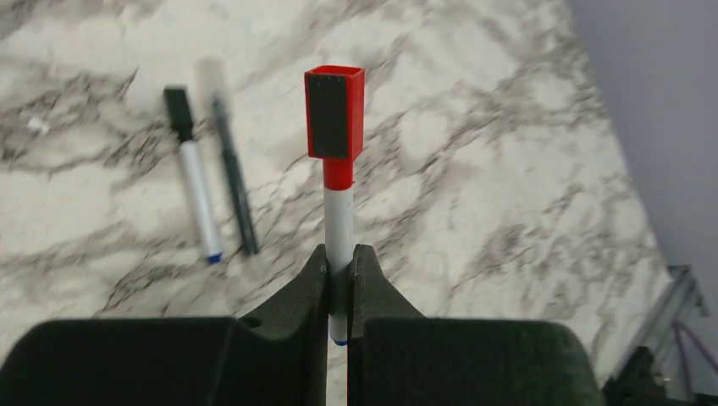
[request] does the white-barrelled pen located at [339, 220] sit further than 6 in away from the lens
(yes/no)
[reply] No
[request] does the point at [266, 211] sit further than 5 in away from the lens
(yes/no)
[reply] Yes
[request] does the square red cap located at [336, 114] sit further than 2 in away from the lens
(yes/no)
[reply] Yes
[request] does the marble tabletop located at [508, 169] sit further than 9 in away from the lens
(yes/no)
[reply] Yes
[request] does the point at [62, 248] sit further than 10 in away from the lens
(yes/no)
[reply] No
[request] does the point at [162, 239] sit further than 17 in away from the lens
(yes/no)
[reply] No
